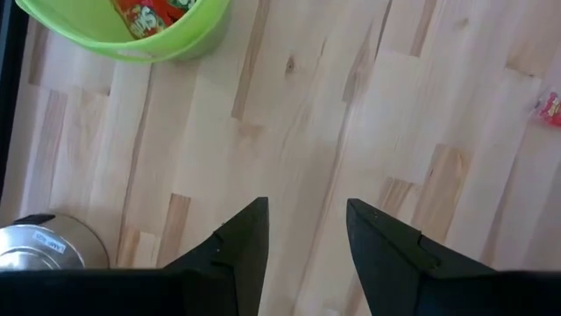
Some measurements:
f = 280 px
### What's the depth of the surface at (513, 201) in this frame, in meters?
around 0.306m

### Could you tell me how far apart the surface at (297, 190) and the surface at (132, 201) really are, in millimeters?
around 183mm

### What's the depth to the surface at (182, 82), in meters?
around 0.298m

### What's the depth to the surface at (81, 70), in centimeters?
around 29.8cm

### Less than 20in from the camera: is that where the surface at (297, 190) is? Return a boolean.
true

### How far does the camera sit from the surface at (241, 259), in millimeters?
around 63mm

